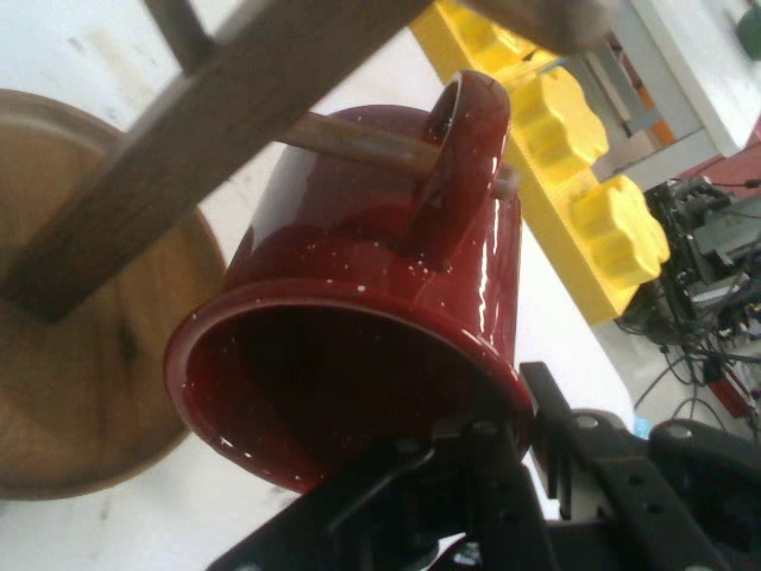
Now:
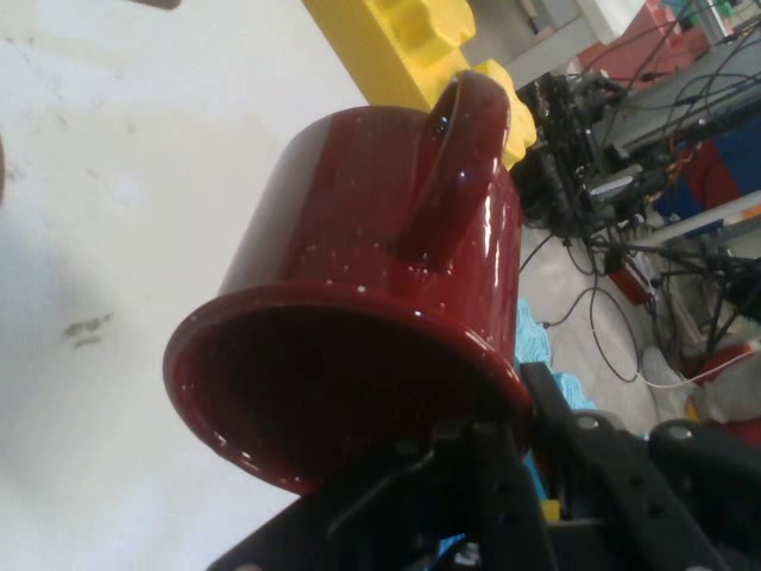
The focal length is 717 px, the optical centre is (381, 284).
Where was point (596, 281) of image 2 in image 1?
[695, 391]
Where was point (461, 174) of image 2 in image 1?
moved
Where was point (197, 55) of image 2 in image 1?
hidden
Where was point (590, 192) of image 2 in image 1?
[692, 298]
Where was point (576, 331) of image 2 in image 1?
hidden
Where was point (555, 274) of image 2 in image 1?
[649, 378]
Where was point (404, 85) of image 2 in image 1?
[537, 199]
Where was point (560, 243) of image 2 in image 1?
[657, 349]
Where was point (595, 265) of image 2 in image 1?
[693, 374]
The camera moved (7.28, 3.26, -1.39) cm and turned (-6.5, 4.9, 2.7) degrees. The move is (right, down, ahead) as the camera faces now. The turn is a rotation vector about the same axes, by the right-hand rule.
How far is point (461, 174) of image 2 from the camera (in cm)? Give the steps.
Same point in image 1: it moved, so can't triangulate
Estimated depth ≈ 14.2 cm
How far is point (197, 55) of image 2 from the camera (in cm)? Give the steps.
Same point in image 1: hidden, so can't triangulate
Estimated depth ≈ 43.9 cm
